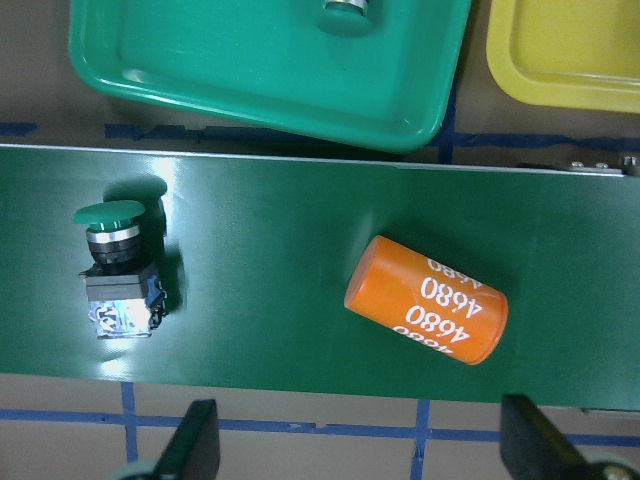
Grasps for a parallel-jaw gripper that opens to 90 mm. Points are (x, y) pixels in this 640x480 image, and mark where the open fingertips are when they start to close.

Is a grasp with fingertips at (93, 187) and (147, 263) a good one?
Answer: No

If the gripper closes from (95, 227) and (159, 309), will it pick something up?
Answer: No

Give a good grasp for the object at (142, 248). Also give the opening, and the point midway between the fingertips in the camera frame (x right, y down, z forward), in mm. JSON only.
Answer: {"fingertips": [[67, 263], [190, 269]], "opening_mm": 76, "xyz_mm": [-118, 16, 283]}

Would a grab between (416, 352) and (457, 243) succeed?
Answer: Yes

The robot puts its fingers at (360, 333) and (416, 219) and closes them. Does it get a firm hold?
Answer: Yes

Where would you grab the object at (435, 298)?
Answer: [[397, 341], [447, 243]]

